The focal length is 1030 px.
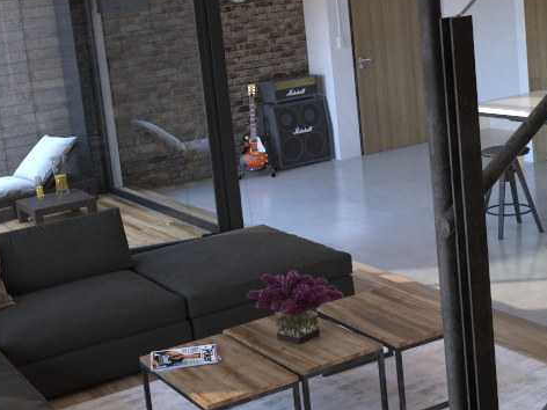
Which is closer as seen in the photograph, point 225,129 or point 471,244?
point 471,244

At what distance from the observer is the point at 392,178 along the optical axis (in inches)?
393

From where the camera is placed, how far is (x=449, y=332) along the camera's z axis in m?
1.20

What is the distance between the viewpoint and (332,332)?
4.49 m

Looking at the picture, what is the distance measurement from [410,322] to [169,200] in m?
3.29

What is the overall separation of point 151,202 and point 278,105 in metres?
3.68

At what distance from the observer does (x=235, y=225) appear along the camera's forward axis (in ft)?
24.9

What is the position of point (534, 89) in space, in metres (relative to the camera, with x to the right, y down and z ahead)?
(0.29, -0.13, 1.16)

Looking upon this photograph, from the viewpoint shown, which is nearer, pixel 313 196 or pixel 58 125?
pixel 58 125

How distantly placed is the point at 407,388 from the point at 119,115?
3.39 metres

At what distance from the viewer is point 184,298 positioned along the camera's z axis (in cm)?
526

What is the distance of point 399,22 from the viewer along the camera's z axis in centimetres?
1126

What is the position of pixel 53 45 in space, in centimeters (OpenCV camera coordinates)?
(-153, -111, 705)

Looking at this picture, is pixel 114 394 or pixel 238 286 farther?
pixel 238 286

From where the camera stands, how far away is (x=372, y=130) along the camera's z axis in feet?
37.0

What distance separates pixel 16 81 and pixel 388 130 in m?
5.31

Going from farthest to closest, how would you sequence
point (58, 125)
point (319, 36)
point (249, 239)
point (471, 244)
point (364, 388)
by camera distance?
point (319, 36) > point (58, 125) > point (249, 239) > point (364, 388) > point (471, 244)

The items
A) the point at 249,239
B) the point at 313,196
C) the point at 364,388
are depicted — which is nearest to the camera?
the point at 364,388

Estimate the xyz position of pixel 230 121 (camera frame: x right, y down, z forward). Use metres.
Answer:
(-0.32, -0.61, 7.42)

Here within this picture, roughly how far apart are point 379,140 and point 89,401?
6957mm

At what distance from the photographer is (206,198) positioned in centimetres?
753

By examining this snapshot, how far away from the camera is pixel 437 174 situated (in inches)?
45.6

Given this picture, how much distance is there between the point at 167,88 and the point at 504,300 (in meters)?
6.27
